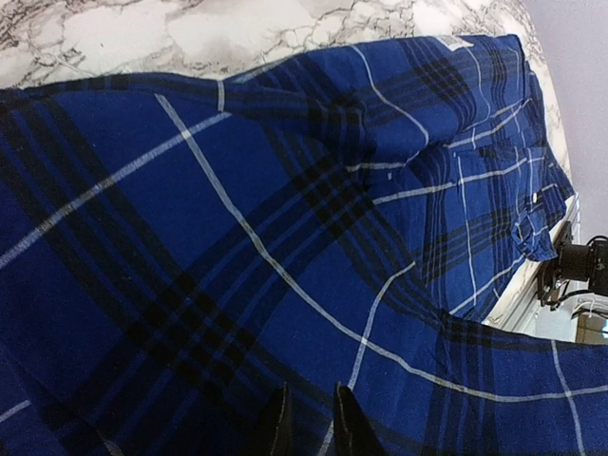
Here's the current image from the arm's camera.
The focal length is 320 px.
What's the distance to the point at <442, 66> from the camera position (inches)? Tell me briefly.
8.4 inches.
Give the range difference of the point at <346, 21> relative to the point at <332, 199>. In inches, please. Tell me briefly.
The point at <346, 21> is farther by 1.2 inches.
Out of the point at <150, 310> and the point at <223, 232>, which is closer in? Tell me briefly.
The point at <150, 310>.
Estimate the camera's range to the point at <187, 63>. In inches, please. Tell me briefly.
Approximately 5.7 inches.
